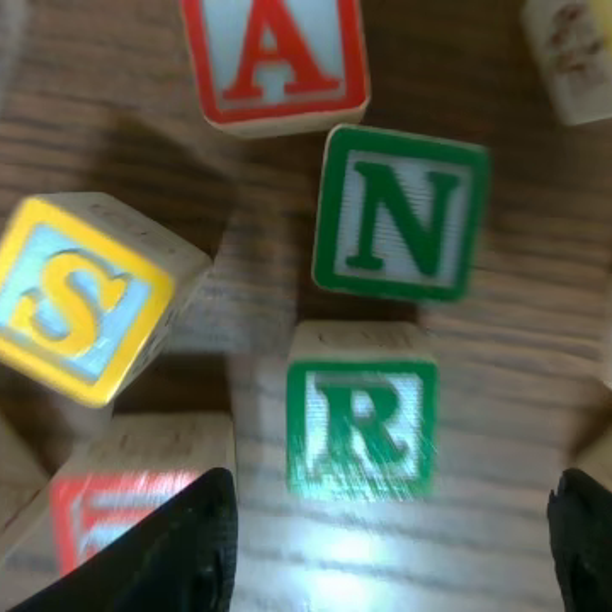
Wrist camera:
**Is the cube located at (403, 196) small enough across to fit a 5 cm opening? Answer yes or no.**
Yes.

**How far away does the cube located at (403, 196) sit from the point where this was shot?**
10.1 cm.

